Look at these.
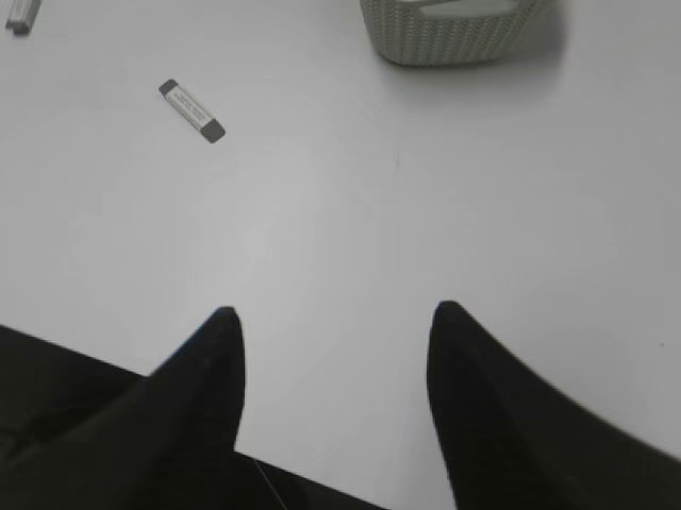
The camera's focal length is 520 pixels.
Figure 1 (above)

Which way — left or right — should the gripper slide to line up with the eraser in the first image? left
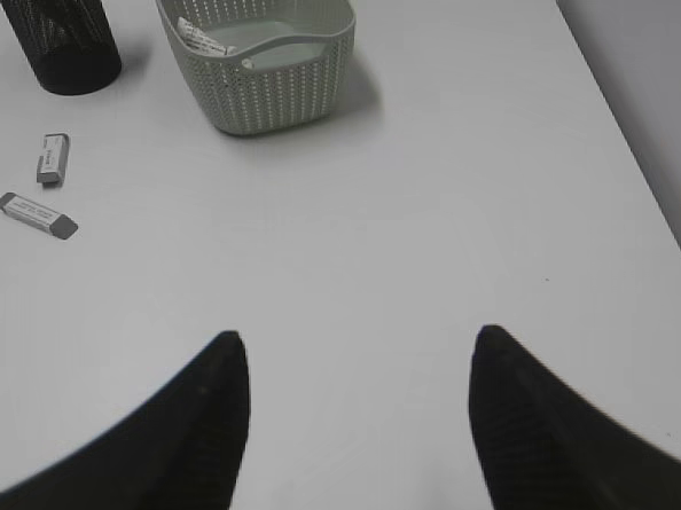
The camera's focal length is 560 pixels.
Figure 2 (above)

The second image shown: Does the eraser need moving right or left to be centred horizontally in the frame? right
